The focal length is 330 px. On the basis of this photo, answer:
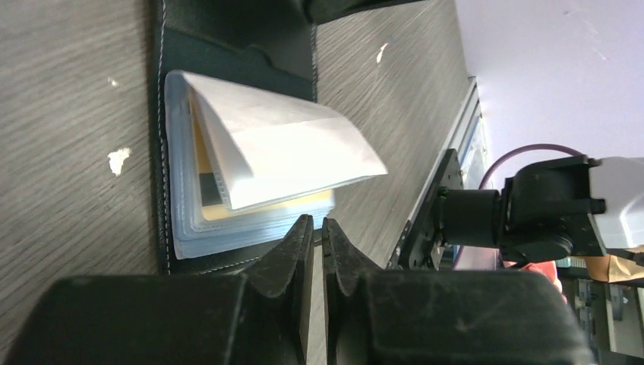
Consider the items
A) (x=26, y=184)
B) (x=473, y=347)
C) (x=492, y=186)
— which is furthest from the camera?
(x=492, y=186)

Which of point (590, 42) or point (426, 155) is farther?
point (590, 42)

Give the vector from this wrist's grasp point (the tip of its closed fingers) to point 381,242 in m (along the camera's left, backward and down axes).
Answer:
(-0.053, -0.129, 0.032)

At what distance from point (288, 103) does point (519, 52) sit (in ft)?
1.647

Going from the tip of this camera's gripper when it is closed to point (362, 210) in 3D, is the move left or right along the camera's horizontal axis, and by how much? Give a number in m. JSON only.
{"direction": "right", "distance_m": 0.034}

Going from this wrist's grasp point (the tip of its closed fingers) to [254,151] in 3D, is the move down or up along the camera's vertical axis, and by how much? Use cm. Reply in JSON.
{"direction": "up", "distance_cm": 3.0}

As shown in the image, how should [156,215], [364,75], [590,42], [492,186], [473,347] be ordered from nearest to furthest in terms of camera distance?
[473,347] → [156,215] → [364,75] → [590,42] → [492,186]

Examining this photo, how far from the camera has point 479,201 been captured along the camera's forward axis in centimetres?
33.7

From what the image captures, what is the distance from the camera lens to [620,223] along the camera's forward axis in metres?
0.250

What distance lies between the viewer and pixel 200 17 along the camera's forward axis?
143 mm

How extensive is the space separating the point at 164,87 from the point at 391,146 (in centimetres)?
21.0

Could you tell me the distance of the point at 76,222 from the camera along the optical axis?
0.349ft

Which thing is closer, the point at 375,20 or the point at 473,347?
the point at 473,347

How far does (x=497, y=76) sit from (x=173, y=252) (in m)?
0.583

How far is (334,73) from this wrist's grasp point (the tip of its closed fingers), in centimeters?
12.2

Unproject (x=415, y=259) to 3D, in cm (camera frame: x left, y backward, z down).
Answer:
(-9.1, -31.6, 7.2)

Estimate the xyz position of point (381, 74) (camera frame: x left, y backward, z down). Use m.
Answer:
(-0.052, -0.282, -0.095)

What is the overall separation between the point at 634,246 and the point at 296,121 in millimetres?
289

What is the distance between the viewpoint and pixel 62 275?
0.339 ft

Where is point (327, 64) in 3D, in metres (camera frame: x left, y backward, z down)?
(-0.004, -0.220, -0.081)

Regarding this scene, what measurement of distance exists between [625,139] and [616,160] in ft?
1.102

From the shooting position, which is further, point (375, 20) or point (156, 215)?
point (375, 20)

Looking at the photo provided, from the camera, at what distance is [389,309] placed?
3.2 centimetres

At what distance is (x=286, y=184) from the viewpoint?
128 mm

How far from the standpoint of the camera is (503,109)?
1.887ft

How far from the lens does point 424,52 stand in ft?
1.203
